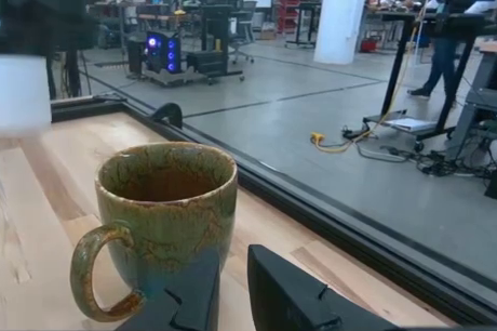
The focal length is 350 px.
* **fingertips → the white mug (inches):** 15.3
